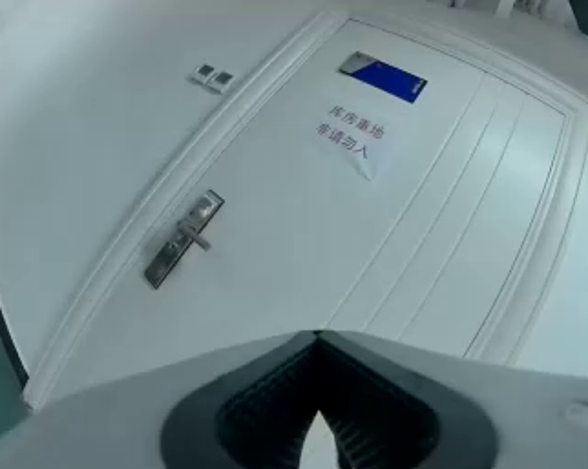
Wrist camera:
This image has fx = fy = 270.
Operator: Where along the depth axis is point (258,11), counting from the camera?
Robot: around 988 mm
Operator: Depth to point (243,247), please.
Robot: around 740 mm
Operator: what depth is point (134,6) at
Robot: around 1293 mm
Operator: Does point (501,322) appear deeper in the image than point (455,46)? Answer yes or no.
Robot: no
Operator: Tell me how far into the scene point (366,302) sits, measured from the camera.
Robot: around 633 mm
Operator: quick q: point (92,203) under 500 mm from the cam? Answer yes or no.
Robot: no
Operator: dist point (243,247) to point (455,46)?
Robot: around 979 mm
